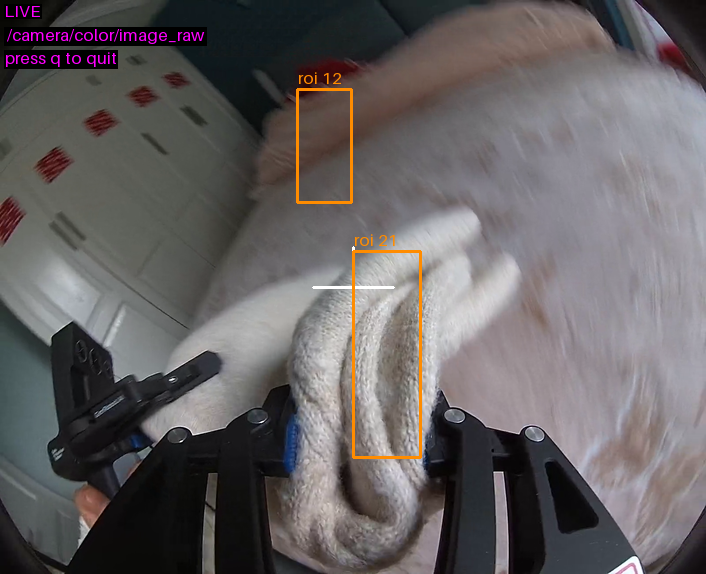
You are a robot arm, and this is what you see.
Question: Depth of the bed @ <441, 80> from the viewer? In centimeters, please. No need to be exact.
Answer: Approximately 65 cm.

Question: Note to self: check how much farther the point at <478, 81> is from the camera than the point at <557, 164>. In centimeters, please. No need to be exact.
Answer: Approximately 35 cm.

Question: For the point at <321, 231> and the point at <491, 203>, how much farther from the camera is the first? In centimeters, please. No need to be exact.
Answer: Approximately 23 cm.

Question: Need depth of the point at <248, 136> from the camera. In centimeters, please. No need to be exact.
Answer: Approximately 179 cm.

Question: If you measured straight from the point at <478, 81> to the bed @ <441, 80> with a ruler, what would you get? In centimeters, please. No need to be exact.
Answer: Approximately 12 cm.

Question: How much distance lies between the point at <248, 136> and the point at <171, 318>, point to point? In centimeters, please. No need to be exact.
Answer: Approximately 152 cm.

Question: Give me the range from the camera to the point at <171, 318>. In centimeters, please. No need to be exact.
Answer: Approximately 115 cm.

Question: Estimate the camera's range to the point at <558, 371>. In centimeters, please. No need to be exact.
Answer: Approximately 16 cm.

